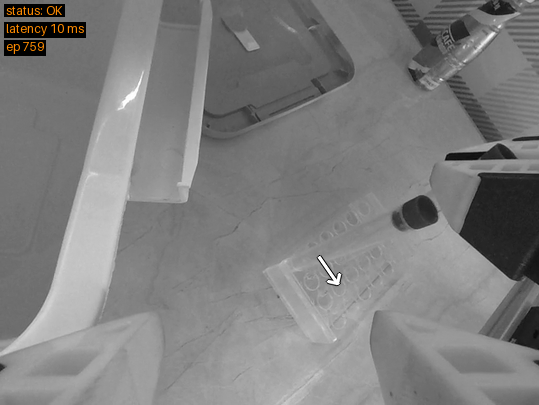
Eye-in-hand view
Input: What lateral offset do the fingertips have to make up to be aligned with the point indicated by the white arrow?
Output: Right: 0.070 m
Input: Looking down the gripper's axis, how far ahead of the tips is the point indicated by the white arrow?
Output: 0.184 m
